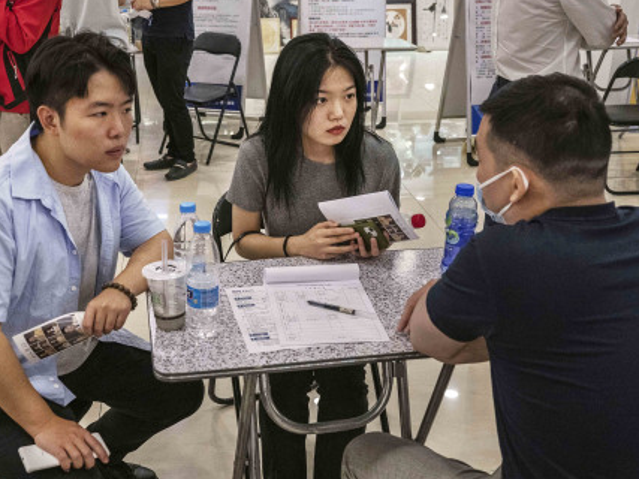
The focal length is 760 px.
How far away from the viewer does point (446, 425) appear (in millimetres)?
2781

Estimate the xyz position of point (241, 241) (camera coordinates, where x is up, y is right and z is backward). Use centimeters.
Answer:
(-1, -24, -231)

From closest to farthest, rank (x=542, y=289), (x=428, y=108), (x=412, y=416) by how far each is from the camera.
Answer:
1. (x=542, y=289)
2. (x=412, y=416)
3. (x=428, y=108)

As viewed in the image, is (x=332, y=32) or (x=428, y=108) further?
(x=428, y=108)

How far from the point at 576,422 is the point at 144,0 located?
4.28 meters

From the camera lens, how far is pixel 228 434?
8.92 feet

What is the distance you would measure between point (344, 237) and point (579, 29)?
2.02 meters

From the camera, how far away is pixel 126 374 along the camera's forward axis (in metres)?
2.08

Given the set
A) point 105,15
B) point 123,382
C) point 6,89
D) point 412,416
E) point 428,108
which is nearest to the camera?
point 123,382

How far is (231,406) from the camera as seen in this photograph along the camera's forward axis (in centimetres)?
287

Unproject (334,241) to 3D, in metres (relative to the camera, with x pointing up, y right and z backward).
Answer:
(-0.01, 0.04, -2.09)

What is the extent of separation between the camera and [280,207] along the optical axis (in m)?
2.32

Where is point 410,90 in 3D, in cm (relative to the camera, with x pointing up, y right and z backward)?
(152, 93, -775)

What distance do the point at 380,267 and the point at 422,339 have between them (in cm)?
53

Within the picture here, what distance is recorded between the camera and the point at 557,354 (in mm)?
1362

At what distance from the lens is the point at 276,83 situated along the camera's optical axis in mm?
2233

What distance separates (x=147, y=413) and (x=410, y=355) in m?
0.84

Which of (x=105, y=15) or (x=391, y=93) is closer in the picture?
(x=105, y=15)

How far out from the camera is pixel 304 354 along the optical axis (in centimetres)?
165

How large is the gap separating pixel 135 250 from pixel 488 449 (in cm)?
141

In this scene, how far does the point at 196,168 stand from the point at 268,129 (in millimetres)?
3213

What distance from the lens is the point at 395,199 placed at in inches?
96.7

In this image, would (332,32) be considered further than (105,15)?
Yes
